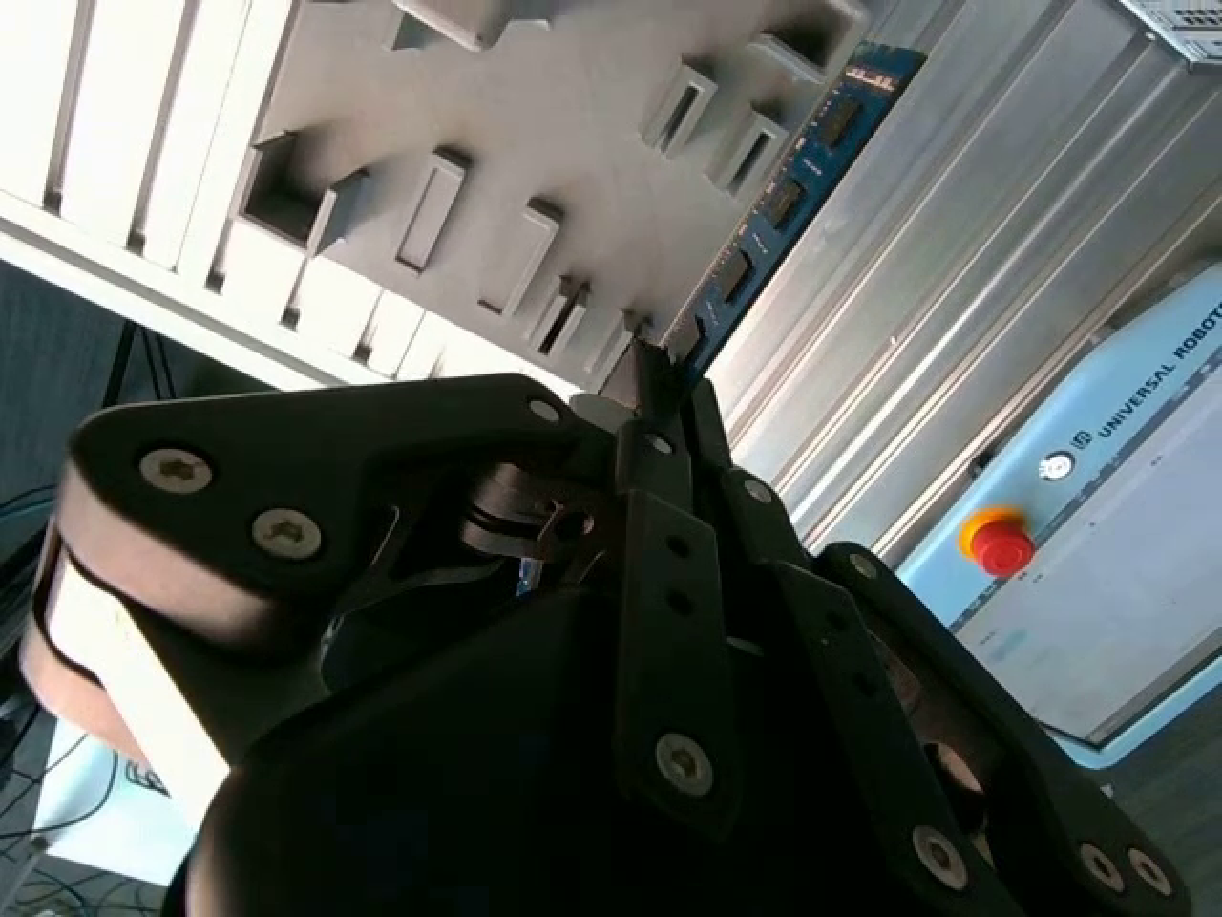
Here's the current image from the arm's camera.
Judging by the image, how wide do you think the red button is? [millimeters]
roughly 26 mm
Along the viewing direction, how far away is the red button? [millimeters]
It's 390 mm away.
